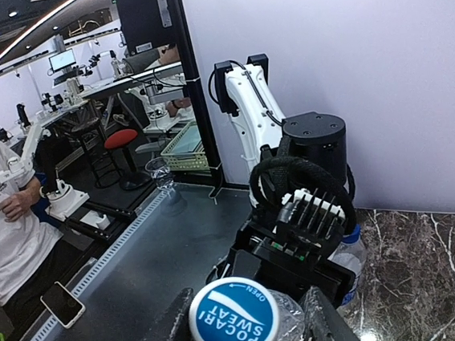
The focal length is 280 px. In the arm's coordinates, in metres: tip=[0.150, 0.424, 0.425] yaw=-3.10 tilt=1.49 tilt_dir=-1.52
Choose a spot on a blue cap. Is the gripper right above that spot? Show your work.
Blue cap: pixel (234, 315)
Where the gripper would land: (250, 300)
Error right in the picture ≈ -0.003 m
Error up in the picture ≈ -0.012 m
Picture right, in the arm's axes = (cos(yaw), sin(yaw)) = (cos(-3.10), sin(-3.10)) = (-0.999, -0.042)
Picture up, in the arm's axes = (-sin(yaw), cos(yaw)) = (0.042, -0.999)
Move = error right × picture right + error up × picture up = -0.003 × (-0.999, -0.042) + (-0.012) × (0.042, -0.999) = (0.002, 0.012) m
New position = tip + move = (0.150, 0.424) + (0.002, 0.012) = (0.152, 0.436) m
Length of the move = √(0.002² + 0.012²) = 0.012 m
Lined up (within 0.02 m)? 0.012 < 0.02, so yes
